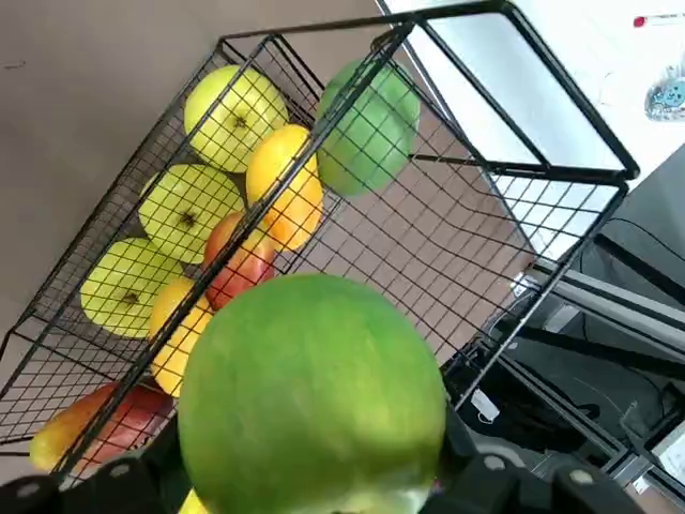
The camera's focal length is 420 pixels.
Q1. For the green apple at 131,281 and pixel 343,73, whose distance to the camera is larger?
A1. green apple at 131,281

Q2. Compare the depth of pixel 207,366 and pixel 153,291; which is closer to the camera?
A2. pixel 207,366

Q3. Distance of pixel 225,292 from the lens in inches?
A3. 13.8

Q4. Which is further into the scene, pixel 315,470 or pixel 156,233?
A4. pixel 156,233

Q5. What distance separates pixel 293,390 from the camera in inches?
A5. 3.9

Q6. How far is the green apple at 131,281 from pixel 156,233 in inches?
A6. 2.3

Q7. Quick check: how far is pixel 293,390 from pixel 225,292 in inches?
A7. 10.4

